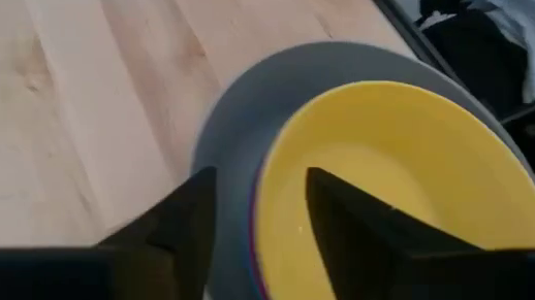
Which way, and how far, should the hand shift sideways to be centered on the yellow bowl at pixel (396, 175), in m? 0.066 m right to line up with the yellow bowl at pixel (396, 175).
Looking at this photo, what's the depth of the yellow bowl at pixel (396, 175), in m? It's 0.156 m away.
